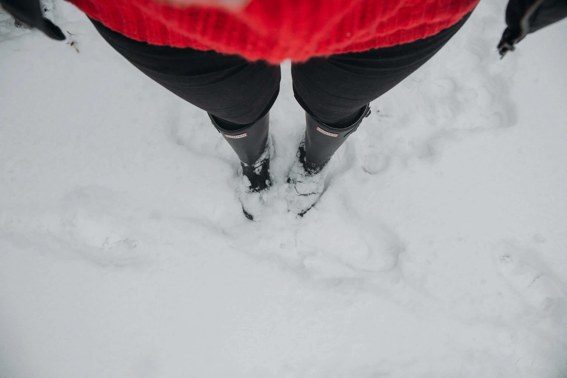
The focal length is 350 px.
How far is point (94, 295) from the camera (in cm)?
92.8
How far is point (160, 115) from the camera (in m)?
1.042
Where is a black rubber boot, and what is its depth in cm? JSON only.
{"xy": [250, 150], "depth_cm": 80.6}
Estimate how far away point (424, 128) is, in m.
1.016
